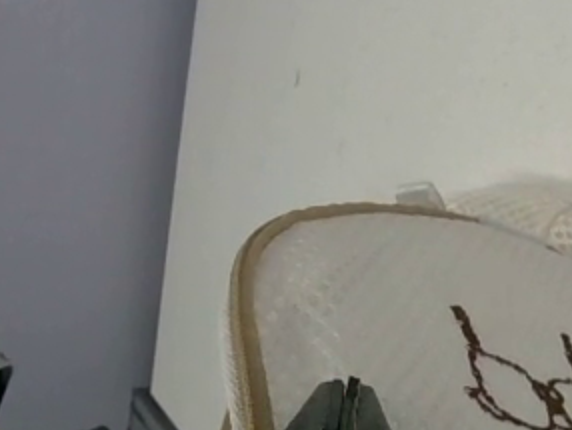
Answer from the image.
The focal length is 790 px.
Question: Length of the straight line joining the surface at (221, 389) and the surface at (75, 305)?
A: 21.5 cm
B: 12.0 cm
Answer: A

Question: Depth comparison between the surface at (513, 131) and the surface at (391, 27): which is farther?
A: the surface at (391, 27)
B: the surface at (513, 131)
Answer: A

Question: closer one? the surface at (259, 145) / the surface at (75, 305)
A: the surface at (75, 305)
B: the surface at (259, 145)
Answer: B

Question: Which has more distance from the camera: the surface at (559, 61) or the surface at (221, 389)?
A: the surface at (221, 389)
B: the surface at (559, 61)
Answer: A

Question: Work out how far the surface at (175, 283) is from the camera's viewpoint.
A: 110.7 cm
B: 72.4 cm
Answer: B

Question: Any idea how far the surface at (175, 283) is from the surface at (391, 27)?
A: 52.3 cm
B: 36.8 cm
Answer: B

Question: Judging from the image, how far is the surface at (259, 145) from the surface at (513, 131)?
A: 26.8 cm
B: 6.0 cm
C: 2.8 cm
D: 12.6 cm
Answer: A

